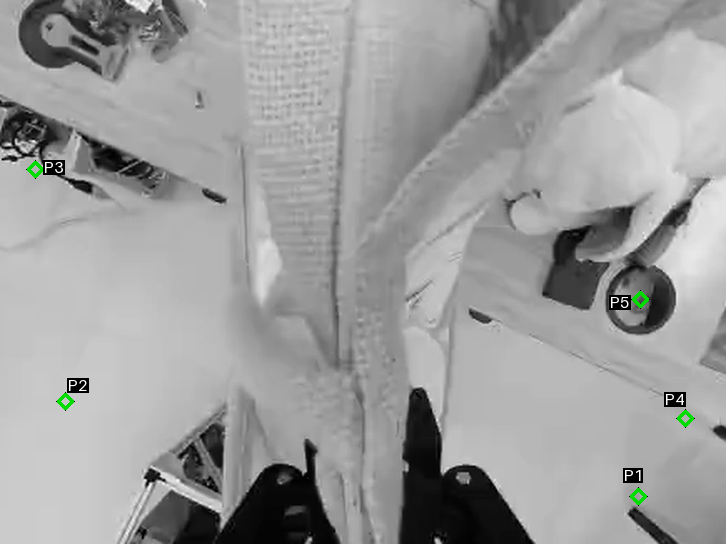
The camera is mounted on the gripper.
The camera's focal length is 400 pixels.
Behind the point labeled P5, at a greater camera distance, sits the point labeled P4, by 0.683 m.
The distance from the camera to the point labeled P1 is 1.192 m.
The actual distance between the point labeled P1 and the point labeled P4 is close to 0.292 m.
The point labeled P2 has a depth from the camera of 1.217 m.
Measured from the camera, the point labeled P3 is 1.232 m away.
